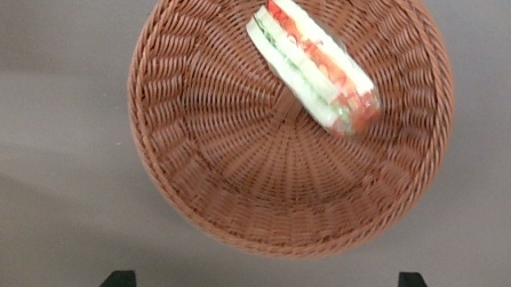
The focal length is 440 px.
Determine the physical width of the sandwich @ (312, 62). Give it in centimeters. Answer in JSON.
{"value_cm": 5.0}

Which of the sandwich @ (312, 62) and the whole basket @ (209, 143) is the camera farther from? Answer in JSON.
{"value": "whole basket"}

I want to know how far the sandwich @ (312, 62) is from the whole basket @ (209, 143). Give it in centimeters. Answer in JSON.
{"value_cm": 16.6}

